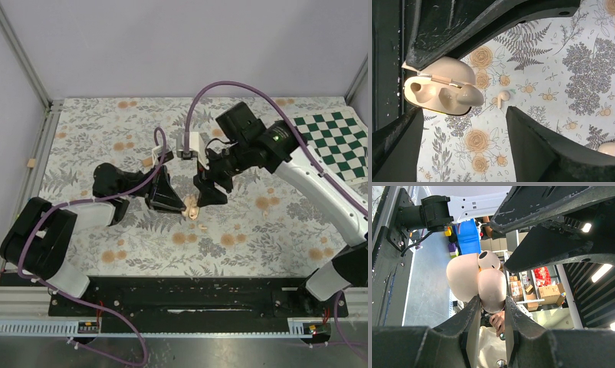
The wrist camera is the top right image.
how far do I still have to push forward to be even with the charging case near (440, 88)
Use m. Still 0.022m.
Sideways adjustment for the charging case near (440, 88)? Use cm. Looks like 1.8cm to the left.
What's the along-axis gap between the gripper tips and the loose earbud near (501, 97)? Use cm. Around 15.2cm forward.
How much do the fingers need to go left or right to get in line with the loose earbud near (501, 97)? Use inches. Close to 2.4in to the right.
